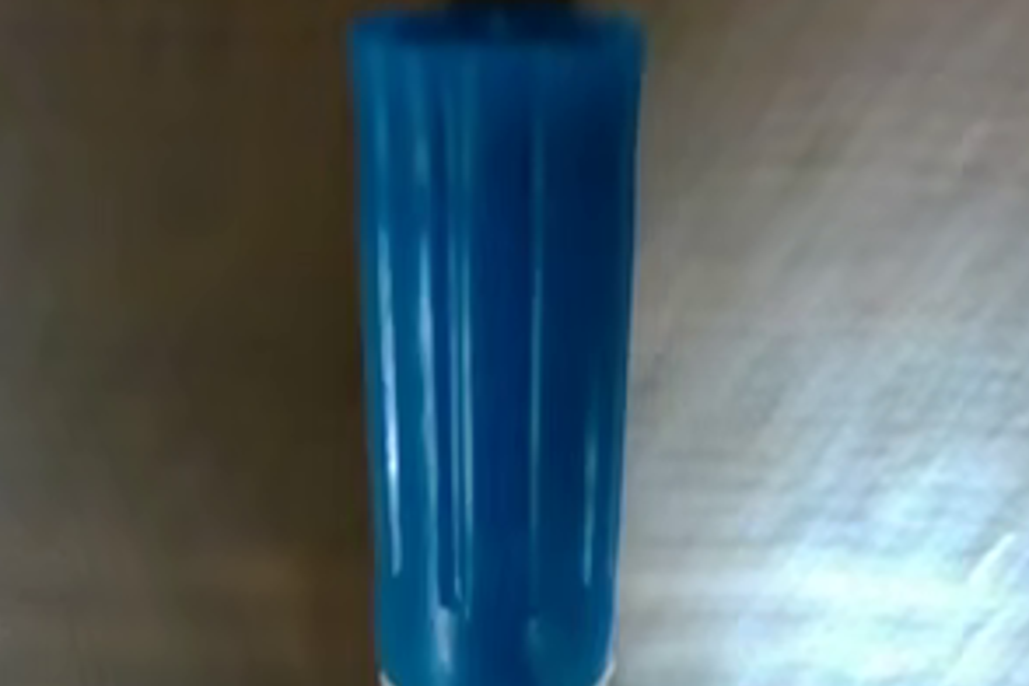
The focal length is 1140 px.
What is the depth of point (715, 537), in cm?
8.2
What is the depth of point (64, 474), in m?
0.079
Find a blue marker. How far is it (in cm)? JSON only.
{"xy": [495, 82], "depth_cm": 5.5}
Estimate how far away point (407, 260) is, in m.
0.060
